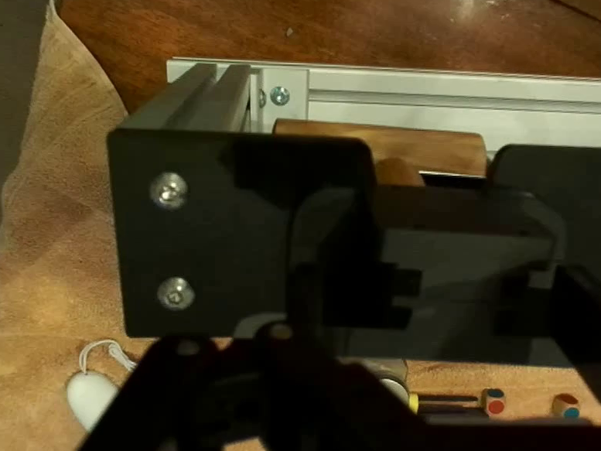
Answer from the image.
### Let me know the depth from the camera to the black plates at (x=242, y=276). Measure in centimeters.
21.2 cm

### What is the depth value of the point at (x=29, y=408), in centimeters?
54.3 cm

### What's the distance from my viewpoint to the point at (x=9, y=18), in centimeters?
114.2 cm

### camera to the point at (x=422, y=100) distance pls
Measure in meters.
0.417 m

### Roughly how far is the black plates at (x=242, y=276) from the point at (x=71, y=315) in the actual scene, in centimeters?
34.7 cm

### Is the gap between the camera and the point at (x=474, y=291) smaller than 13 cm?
No

